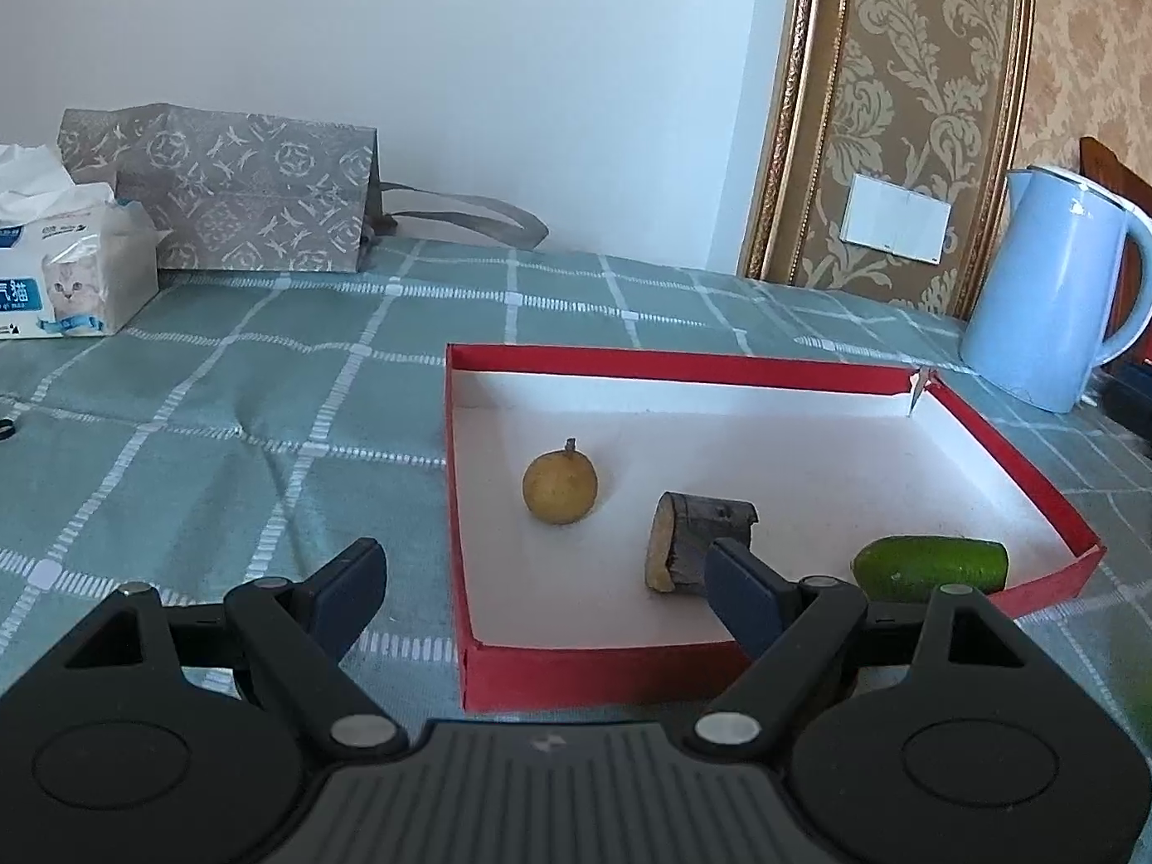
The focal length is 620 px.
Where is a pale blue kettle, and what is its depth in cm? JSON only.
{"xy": [1043, 305], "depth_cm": 45.6}
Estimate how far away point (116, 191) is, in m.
0.382
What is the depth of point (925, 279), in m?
0.746
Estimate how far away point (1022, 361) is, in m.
0.478
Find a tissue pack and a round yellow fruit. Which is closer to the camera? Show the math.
Tissue pack: pixel (76, 272), depth: about 30.4 cm
Round yellow fruit: pixel (560, 485), depth: about 23.9 cm
Comparison: 23.9 < 30.4
Closer to the camera: round yellow fruit
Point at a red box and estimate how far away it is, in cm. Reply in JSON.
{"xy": [836, 459], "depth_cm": 32.0}
